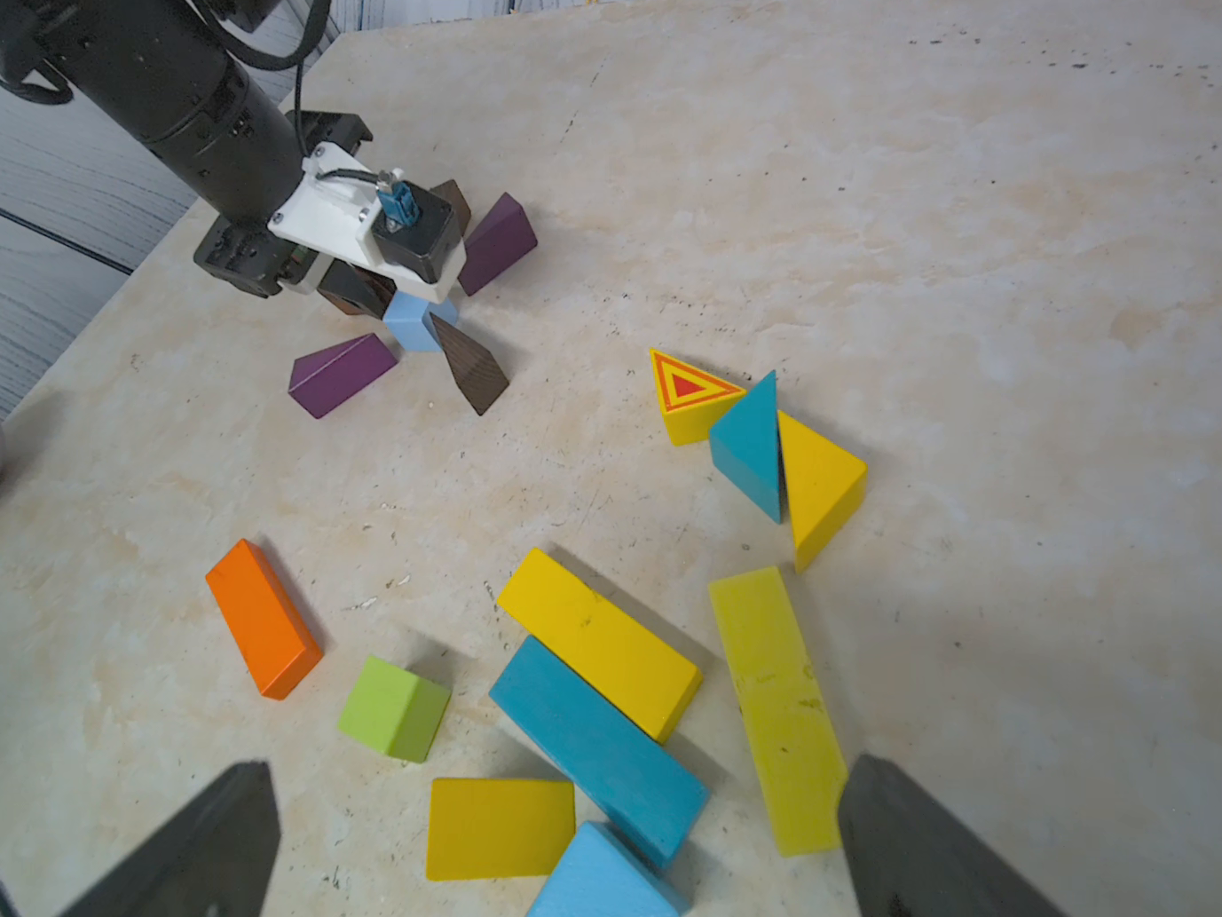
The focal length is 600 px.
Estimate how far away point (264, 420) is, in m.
0.40
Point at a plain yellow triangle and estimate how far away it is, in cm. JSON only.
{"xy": [820, 469], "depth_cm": 23.2}
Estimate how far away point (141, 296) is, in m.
0.54
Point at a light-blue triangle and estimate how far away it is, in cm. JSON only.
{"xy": [744, 435], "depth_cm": 24.9}
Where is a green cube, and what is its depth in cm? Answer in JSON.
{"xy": [394, 708], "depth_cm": 24.0}
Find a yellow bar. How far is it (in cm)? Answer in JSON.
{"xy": [642, 675], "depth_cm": 23.0}
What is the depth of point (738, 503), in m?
0.26
